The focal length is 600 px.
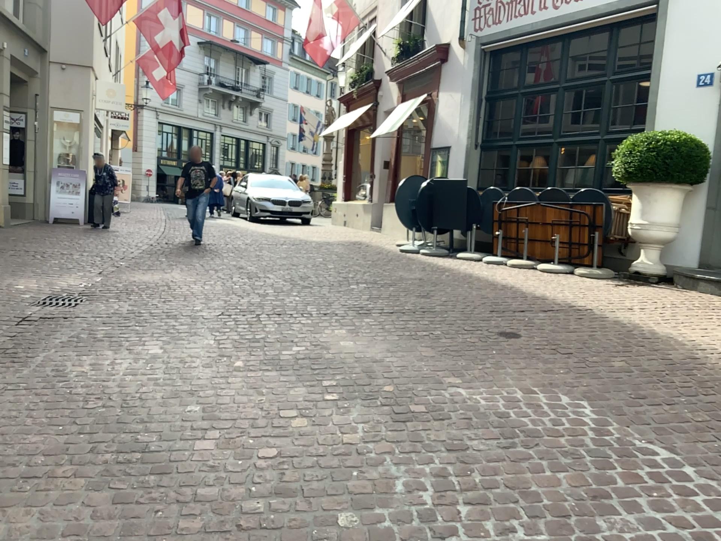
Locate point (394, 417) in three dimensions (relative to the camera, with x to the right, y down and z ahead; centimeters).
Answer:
(20, 74, 307)

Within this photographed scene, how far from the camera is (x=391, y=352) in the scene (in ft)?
13.6

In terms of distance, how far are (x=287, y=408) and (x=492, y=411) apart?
1.08m

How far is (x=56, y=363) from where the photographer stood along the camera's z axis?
12.4 ft

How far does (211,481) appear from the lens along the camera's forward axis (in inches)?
96.7

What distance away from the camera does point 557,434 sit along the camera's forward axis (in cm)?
290

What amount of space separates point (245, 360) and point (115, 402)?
90cm

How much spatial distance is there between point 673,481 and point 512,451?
0.65 meters

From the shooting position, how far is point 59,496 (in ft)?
7.67

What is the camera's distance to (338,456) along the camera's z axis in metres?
2.66

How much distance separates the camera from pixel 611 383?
3.58m

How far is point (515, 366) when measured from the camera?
388 centimetres

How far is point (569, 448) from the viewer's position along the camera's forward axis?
2760 millimetres

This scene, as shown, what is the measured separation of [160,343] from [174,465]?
1.78 meters

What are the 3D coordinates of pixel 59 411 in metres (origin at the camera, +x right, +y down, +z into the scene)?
(-1.51, 0.72, 3.07)

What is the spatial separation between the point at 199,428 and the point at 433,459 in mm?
1132

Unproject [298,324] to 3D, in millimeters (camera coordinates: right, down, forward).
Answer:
(-447, 423, 4801)
